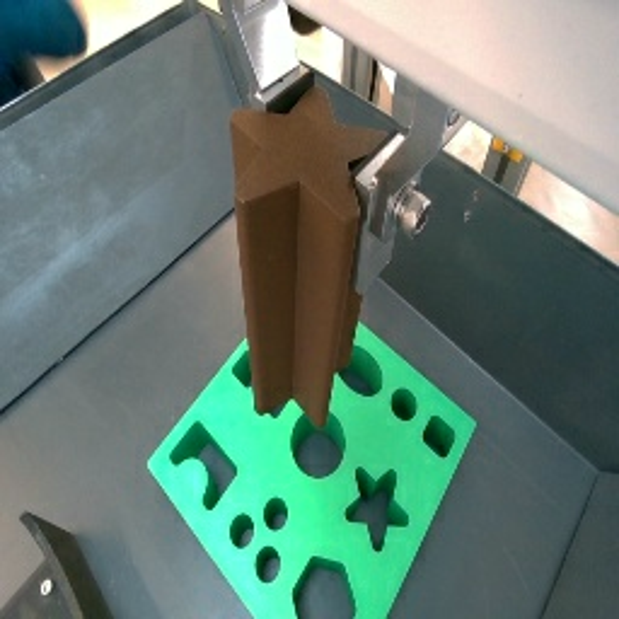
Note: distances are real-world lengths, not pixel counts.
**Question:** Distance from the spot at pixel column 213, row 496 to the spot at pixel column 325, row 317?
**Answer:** 29.0 centimetres

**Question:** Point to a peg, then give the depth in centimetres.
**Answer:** column 296, row 262, 13.1 centimetres

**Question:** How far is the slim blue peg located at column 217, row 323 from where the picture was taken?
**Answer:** I don't see any slim blue peg in this image.

